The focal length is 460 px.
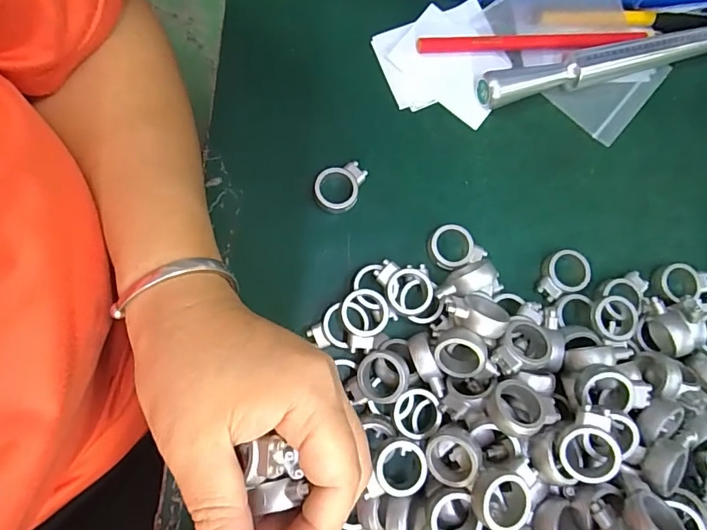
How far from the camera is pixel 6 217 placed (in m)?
0.147

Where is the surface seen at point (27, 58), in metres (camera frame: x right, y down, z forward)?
(-0.132, -0.084, 0.186)

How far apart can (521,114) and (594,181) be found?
63 mm

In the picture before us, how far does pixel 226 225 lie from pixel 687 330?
26.5 cm

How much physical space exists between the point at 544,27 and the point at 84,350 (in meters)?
0.334

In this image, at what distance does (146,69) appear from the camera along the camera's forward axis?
22.8 cm

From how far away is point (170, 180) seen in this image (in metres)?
0.212

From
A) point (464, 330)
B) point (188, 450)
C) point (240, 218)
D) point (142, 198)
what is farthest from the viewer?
point (240, 218)

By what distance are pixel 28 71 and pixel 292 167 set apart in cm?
13.6

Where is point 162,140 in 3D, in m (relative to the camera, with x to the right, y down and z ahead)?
(-0.092, -0.060, 0.221)

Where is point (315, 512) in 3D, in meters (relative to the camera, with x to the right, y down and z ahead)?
(-0.013, 0.087, 0.162)

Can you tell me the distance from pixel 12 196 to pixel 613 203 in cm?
31.4

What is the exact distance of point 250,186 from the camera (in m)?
0.276

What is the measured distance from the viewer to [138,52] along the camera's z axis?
228 mm

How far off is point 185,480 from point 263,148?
0.190 m

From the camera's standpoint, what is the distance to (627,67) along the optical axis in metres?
0.298

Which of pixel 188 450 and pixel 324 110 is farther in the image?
pixel 324 110

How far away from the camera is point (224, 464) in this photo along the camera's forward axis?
161 millimetres

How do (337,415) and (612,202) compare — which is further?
(612,202)

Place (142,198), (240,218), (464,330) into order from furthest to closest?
(240,218)
(464,330)
(142,198)

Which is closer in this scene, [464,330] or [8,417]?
[8,417]

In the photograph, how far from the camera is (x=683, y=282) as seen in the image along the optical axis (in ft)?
0.935

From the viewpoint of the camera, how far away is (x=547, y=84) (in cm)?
29.3
